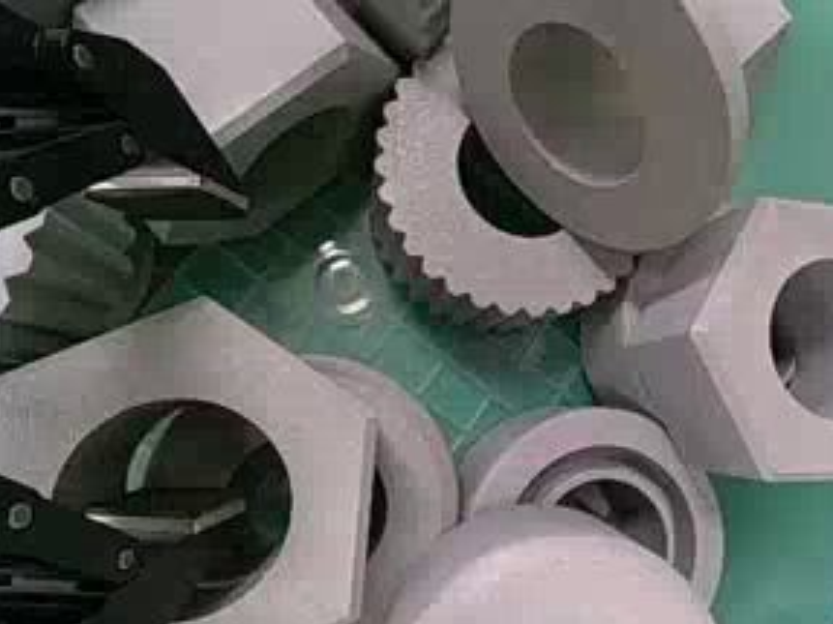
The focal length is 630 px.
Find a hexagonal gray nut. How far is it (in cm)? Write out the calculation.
Pixel: (773, 404)
Endpoints: (767, 201), (767, 480)
Size in pixels = 480 - 201 = 279 px
Actual size ≈ 8.5 cm
Distance = focal length · actual size / size in pixels = 630 · 8.5 / 279 = 19.2 cm
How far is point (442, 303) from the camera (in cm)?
23.9
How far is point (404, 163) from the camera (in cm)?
21.4
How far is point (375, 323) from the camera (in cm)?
26.4
